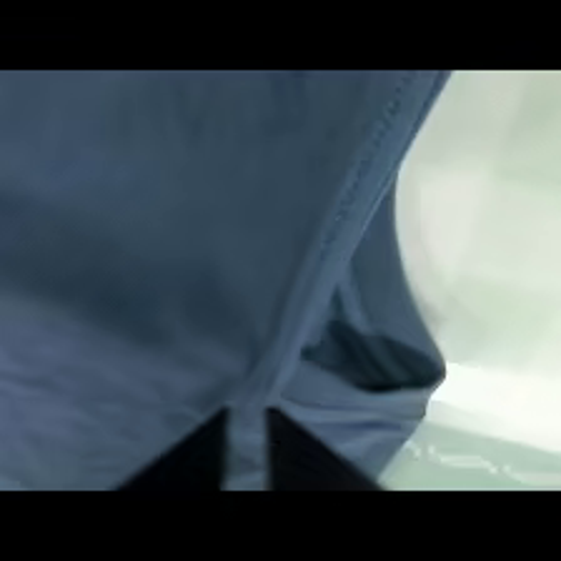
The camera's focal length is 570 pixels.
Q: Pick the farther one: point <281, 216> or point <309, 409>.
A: Point <309, 409>.
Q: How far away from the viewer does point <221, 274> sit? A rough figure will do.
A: 23 centimetres.
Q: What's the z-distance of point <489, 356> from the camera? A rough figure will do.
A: 24 centimetres.
